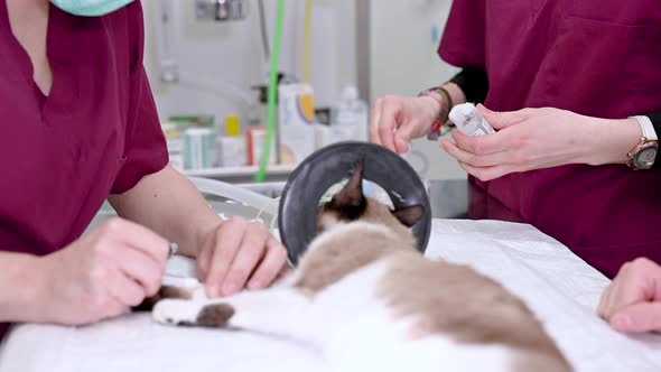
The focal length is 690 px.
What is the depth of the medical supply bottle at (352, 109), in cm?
239.3
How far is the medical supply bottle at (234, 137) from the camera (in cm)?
231.4
